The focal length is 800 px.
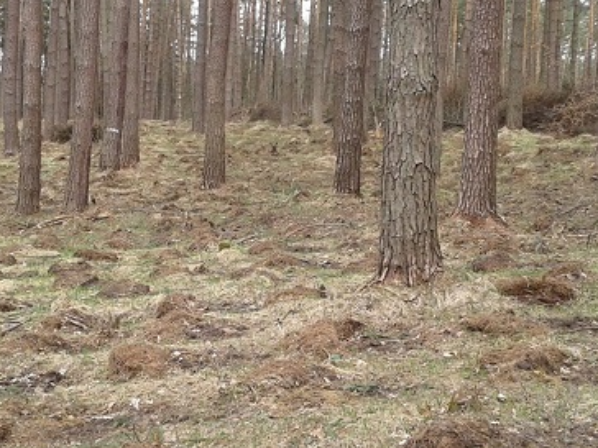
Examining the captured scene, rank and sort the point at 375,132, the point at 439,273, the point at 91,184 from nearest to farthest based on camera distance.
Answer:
the point at 439,273 → the point at 91,184 → the point at 375,132

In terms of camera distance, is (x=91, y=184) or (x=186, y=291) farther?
(x=91, y=184)

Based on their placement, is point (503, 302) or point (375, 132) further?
point (375, 132)

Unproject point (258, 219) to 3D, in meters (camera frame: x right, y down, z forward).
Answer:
(-0.62, -0.08, 12.47)

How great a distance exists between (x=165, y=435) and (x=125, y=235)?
7.75 m

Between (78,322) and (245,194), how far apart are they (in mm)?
8062

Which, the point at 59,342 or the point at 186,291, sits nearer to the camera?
the point at 59,342

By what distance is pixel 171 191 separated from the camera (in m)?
16.1

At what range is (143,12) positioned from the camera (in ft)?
95.1

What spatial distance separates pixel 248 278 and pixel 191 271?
104 centimetres

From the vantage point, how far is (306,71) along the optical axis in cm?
3898

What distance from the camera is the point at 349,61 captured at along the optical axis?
13.4 m

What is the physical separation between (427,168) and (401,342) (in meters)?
1.64

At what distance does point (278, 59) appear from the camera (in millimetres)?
44625

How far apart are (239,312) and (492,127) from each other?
4345 millimetres

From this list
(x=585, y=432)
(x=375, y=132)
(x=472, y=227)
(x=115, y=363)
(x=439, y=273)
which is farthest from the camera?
(x=375, y=132)

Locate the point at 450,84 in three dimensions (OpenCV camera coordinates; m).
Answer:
(4.10, -3.76, 21.39)

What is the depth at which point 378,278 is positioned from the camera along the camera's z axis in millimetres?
7098

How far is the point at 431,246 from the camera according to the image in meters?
7.02

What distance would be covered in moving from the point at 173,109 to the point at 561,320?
36.4 meters

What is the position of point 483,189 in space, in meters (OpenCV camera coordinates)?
(2.30, -0.43, 9.81)

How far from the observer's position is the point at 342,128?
13.4m

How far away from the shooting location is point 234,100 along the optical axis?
34352mm
